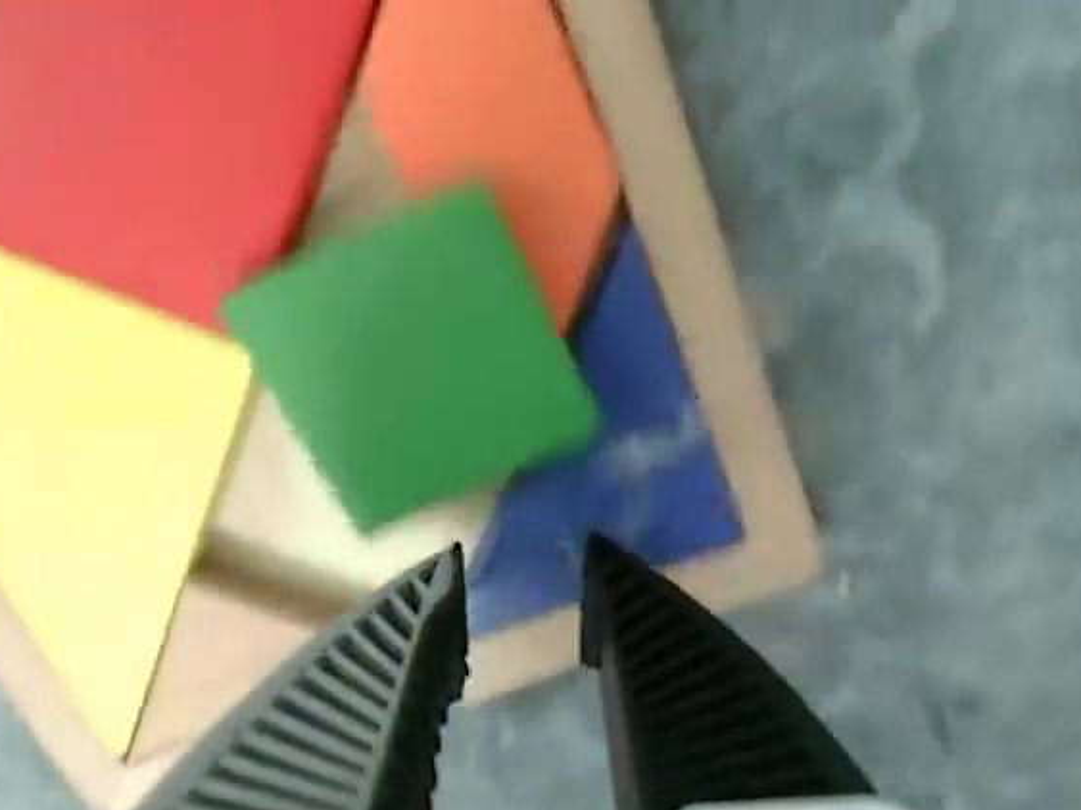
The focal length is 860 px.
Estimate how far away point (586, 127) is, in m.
0.108
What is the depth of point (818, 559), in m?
0.129
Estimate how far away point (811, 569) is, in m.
0.129
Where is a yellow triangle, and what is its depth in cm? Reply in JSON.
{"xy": [58, 480], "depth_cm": 11.9}
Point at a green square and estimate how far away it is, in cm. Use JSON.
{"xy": [404, 356], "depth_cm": 10.7}
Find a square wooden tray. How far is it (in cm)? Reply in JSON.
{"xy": [696, 260], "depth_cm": 11.4}
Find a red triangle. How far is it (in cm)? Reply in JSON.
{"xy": [135, 135], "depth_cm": 10.5}
